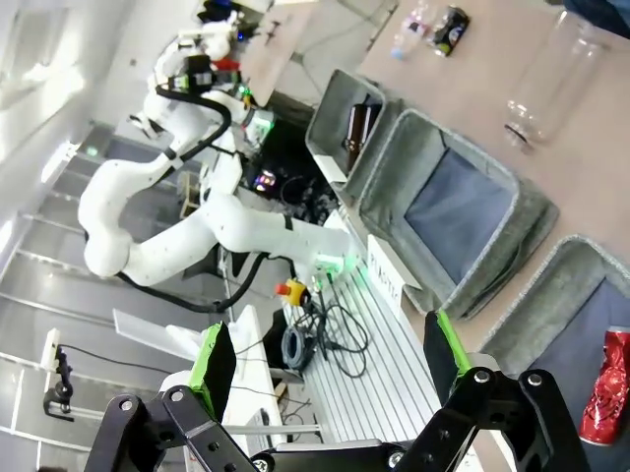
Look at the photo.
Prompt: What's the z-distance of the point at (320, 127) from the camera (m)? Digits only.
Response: 0.93

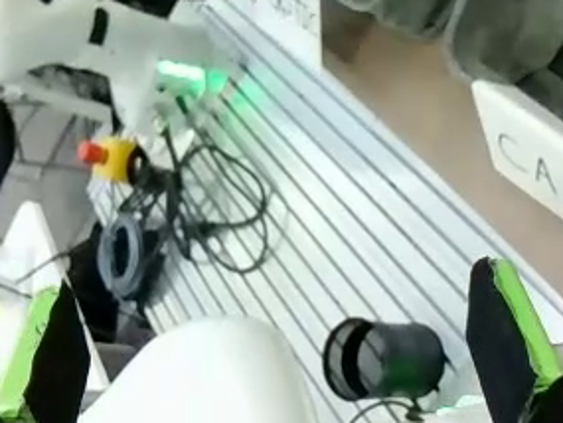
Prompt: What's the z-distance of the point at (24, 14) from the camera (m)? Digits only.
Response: 0.95

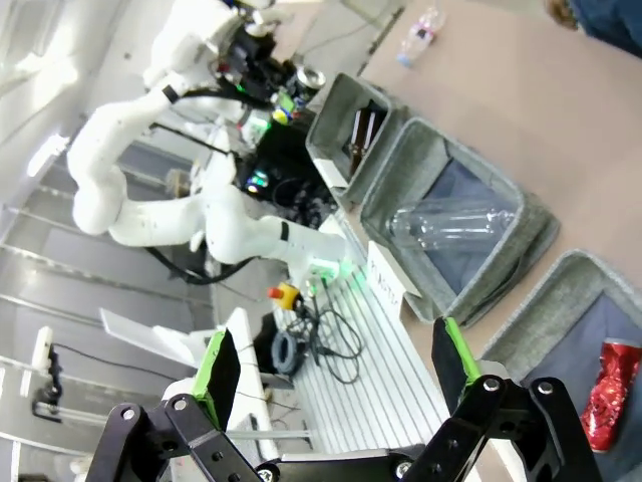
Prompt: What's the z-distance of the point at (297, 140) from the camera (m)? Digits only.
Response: 2.09

